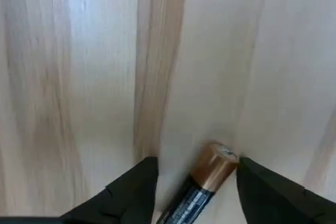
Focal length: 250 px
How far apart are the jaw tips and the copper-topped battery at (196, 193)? about 0.4 in
